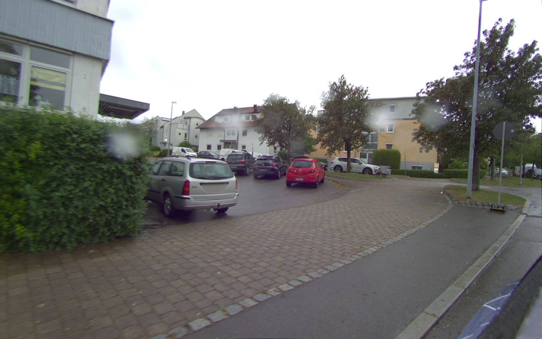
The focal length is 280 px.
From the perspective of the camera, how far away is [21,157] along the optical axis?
403 cm

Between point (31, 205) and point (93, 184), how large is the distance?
0.85m

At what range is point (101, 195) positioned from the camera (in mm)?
4696

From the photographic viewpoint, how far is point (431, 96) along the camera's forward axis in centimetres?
1475

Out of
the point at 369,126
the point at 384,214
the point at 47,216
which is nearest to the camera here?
the point at 47,216

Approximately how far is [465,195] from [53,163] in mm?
13666

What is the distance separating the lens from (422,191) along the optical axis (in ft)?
45.8

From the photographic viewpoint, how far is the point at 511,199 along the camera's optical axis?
11.6m

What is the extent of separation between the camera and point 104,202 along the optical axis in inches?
188

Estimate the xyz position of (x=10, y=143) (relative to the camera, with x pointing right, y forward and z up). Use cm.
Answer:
(-369, 401, 32)

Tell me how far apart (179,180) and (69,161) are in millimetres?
2486

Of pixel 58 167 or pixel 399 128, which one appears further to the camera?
pixel 399 128

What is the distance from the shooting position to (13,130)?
403cm

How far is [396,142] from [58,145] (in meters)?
39.8

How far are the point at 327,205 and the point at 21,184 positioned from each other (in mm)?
7631

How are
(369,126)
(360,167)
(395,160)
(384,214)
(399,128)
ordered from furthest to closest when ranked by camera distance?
(399,128) > (395,160) > (360,167) > (369,126) > (384,214)

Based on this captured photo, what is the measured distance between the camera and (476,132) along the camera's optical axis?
501 inches

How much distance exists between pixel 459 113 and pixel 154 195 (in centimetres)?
1438

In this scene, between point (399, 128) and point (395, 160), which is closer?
point (395, 160)

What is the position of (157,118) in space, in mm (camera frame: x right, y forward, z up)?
(-27039, 68649, 11252)

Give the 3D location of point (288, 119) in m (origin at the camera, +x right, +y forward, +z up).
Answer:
(2.08, 27.06, 4.32)

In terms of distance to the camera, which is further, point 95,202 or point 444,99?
point 444,99

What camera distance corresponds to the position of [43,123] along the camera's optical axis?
4299mm
